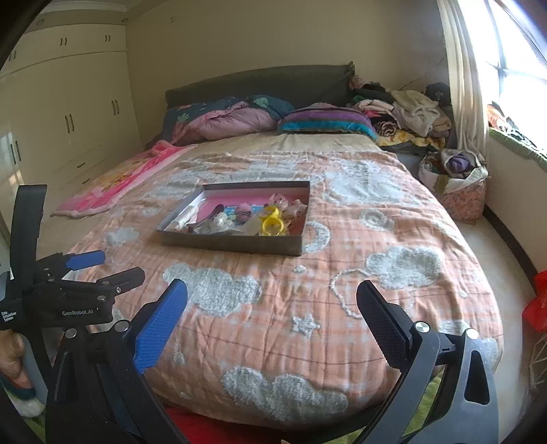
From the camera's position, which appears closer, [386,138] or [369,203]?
[369,203]

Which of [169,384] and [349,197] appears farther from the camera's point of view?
[349,197]

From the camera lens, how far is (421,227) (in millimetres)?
351

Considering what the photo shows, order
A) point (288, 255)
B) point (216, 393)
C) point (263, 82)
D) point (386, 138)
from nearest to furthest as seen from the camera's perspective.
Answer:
point (216, 393), point (288, 255), point (386, 138), point (263, 82)

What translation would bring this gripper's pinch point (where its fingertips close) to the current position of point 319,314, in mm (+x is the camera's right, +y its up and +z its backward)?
(61, -81, -120)

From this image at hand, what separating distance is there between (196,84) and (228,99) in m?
0.966

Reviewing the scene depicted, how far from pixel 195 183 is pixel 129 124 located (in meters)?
2.668

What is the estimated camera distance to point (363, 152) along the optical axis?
0.750 m

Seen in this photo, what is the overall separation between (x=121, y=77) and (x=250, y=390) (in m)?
3.450

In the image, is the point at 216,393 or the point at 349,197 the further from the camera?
the point at 349,197

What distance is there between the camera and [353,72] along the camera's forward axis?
1609 mm

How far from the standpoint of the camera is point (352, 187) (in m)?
0.543

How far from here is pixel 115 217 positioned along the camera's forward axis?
1.831 feet

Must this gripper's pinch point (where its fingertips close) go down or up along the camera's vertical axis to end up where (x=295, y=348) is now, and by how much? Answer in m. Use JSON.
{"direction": "down", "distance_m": 0.113}

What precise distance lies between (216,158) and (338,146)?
578 millimetres

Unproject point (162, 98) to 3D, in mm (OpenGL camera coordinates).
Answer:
(-1446, 1650, -2138)

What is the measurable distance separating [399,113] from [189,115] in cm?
165.8

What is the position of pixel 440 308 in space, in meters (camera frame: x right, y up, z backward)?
(0.246, -0.124, -0.213)

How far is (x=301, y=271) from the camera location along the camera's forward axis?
317 millimetres

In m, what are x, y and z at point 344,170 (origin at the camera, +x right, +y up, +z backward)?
(0.241, 0.177, -0.657)

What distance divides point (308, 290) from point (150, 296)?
25.9 centimetres

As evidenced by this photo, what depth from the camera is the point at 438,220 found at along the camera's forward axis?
14.01 inches

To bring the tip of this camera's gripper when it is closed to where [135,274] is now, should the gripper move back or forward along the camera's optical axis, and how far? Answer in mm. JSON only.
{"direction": "forward", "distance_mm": 31}

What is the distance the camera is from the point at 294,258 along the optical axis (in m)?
0.339

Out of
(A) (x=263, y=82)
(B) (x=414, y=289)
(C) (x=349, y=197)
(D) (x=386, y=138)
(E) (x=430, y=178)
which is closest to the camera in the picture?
(B) (x=414, y=289)

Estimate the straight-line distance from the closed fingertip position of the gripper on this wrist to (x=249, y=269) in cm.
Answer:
21.1

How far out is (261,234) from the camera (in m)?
0.358
